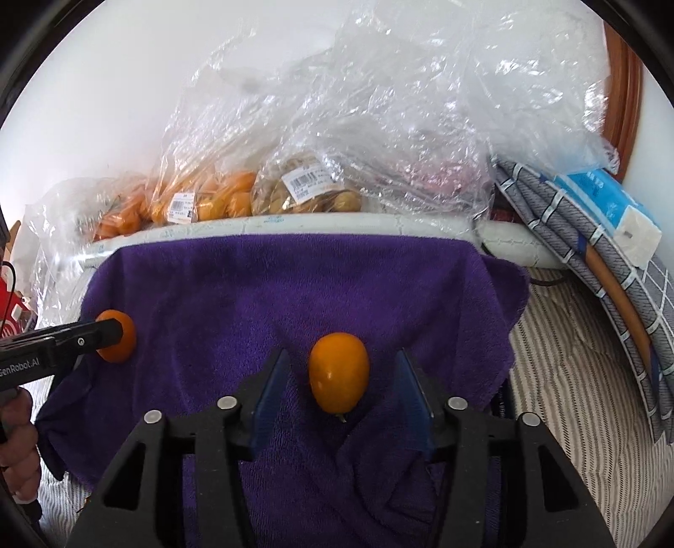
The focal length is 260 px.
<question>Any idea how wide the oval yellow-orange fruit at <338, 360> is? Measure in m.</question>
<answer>About 0.030 metres</answer>
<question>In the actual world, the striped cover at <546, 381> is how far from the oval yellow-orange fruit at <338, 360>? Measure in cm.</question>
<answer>About 14.4 centimetres</answer>
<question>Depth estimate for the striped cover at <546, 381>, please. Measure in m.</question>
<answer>About 0.126 metres</answer>
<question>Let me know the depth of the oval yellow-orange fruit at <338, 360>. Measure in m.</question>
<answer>About 0.120 metres</answer>
